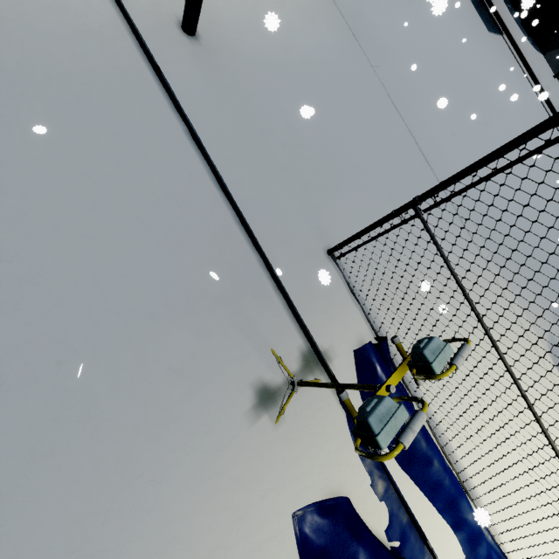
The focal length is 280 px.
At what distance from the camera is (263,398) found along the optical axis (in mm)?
3123

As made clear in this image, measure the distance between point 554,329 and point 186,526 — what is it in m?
9.77

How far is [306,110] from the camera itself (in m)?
2.04

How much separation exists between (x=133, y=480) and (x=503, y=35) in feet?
76.9

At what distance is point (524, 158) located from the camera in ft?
7.07

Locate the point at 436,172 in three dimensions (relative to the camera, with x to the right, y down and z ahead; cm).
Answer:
(351, -240, 626)

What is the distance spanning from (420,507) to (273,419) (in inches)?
90.7

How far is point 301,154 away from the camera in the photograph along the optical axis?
4.35 m

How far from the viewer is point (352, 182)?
4.75 meters

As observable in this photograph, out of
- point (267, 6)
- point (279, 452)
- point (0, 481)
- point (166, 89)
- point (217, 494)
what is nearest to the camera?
point (0, 481)

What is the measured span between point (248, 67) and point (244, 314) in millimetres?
3832

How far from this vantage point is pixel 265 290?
11.6ft

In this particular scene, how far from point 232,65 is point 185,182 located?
87.2 inches

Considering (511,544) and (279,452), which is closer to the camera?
(279,452)

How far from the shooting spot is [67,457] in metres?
2.23

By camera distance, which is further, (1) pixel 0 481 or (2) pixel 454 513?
(2) pixel 454 513

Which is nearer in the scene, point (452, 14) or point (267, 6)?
point (267, 6)

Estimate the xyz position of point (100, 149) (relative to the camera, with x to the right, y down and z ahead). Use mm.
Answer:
(-1957, -1414, 3047)

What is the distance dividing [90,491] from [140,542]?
603 millimetres

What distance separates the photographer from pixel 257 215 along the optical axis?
3625mm

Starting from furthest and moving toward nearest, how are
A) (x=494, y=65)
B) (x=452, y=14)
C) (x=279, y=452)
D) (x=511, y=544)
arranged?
(x=494, y=65) > (x=452, y=14) > (x=511, y=544) > (x=279, y=452)

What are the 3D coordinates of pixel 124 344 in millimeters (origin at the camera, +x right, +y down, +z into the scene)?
(-1468, 616, 2646)

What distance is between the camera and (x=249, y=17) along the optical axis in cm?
472
